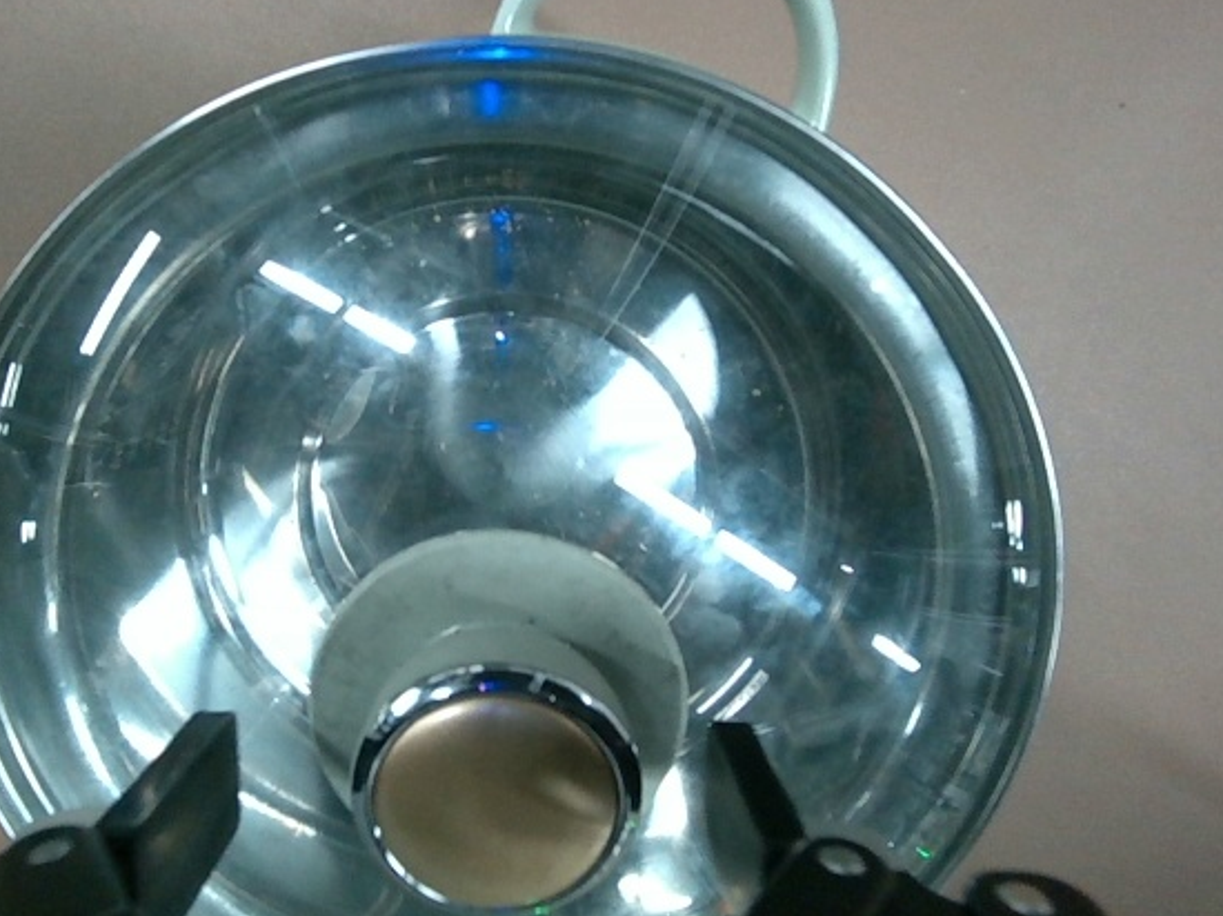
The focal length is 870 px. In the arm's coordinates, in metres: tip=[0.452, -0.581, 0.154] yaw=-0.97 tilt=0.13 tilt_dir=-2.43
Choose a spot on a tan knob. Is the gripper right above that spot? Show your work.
Tan knob: at (494, 790)
Going straight down, the gripper lands at: (473, 771)
Offset right in the image ≈ 0.005 m
Offset up in the image ≈ 0.020 m (measured in the arm's xy plane; from this camera angle, the point appears below the landing spot)
Image right, in the arm's axes = (cos(yaw), sin(yaw)) = (cos(-0.97), sin(-0.97)) = (0.565, -0.825)
Image up, in the arm's axes = (-sin(yaw), cos(yaw)) = (0.825, 0.565)
Move = offset right * image right + offset up * image up = 0.005 * (0.565, -0.825) + 0.020 * (0.825, 0.565) = (0.019, 0.007) m
Target = tip + move = (0.452, -0.581) + (0.019, 0.007) = (0.471, -0.574) m
Distance to move = sqrt(0.019^2 + 0.007^2) = 0.02025 m
Lined up (within 0.02 m)? 0.02025 >= 0.02, so no
